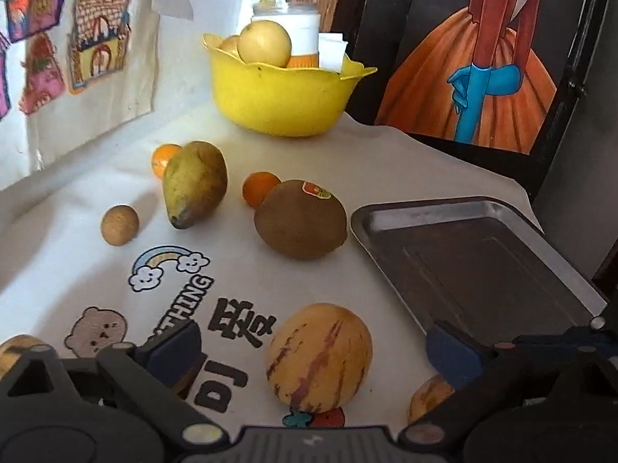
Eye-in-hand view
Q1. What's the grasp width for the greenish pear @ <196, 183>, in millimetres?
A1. I'd say 52 millimetres.

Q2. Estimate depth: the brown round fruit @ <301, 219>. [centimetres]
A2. 25.1 centimetres from the camera.

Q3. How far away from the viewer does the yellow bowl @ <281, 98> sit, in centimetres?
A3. It's roughly 38.9 centimetres from the lens.

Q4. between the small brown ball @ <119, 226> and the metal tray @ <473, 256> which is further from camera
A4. The metal tray is deeper.

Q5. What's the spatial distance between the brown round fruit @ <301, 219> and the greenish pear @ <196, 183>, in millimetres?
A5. It comes to 80 millimetres.

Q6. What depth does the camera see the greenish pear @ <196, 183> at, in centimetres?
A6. The greenish pear @ <196, 183> sits about 25.9 centimetres away.

